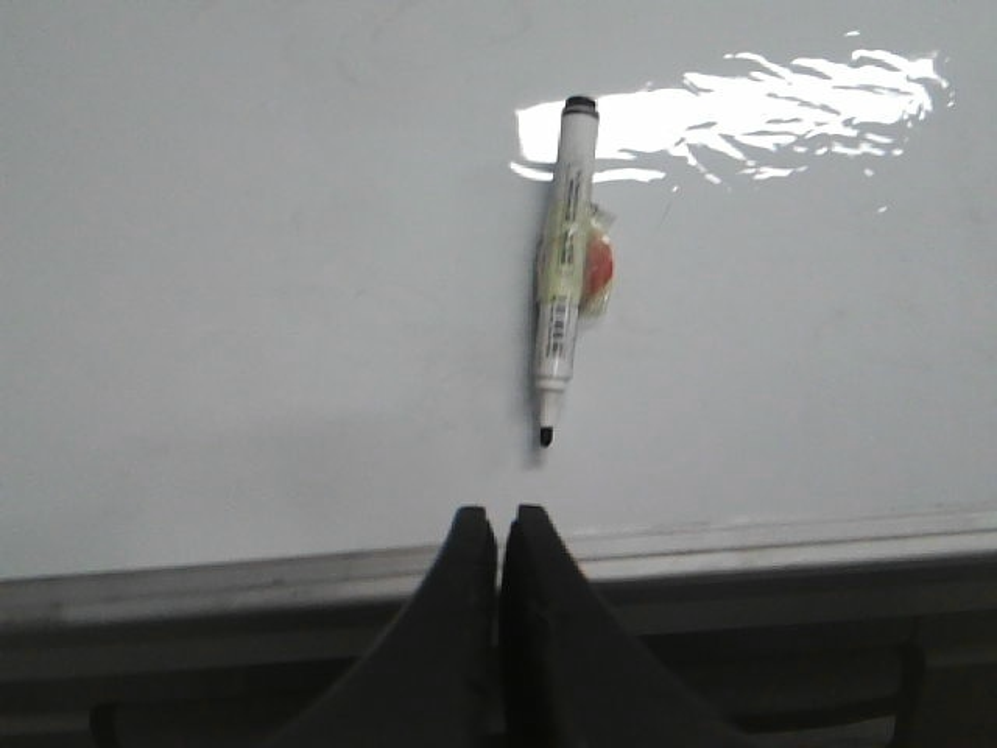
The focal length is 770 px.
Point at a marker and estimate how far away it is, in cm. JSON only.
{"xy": [569, 211], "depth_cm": 29.1}
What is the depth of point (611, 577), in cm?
29.0
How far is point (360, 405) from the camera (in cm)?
30.0
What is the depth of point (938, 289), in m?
0.314
